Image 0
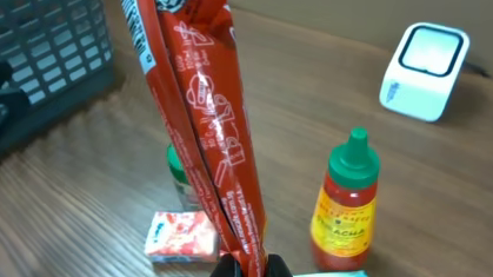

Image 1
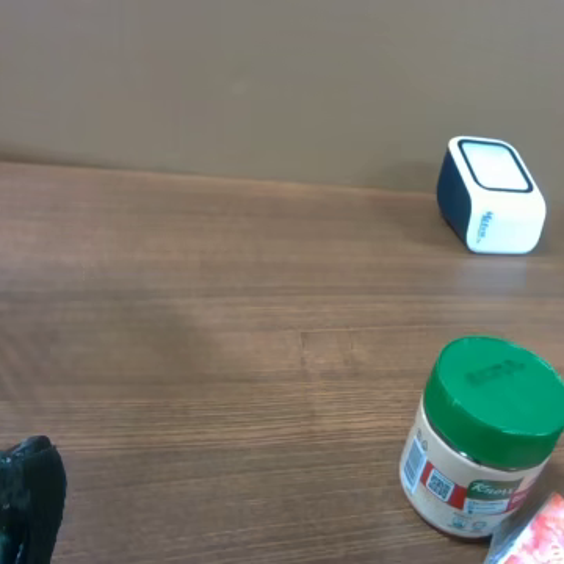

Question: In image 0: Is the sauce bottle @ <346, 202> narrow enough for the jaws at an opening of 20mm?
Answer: no

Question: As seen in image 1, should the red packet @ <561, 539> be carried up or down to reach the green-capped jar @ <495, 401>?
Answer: up

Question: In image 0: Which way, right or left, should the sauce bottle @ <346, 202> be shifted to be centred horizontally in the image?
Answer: left

